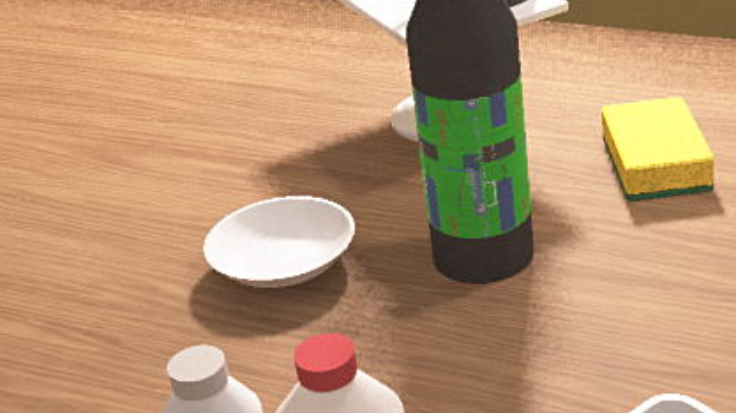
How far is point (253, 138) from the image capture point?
1.162 metres

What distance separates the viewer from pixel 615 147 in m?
1.021

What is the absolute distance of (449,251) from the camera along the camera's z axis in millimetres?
924

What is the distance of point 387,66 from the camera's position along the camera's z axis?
1257 mm

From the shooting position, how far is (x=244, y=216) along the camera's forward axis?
1009 mm

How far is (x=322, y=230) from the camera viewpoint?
100.0 cm

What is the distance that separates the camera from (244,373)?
878 millimetres

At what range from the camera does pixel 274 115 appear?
47.07 inches
